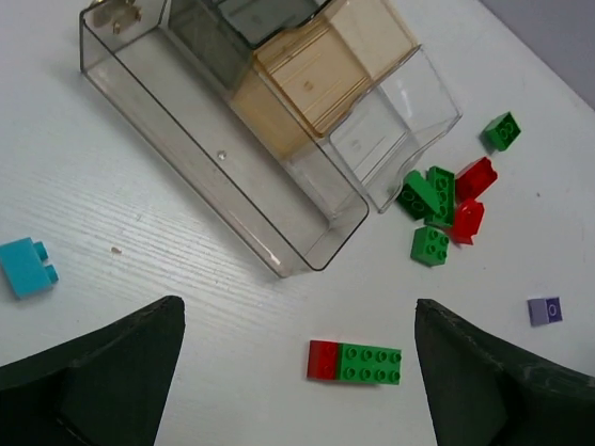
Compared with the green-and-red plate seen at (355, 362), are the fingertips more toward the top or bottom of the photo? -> top
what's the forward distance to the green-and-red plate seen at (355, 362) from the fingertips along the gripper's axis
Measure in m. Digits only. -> 0.076
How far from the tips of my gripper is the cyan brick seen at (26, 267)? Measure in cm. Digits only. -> 20.2
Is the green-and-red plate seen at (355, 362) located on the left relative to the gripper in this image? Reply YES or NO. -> NO
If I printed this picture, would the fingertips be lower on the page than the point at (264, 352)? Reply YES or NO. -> NO
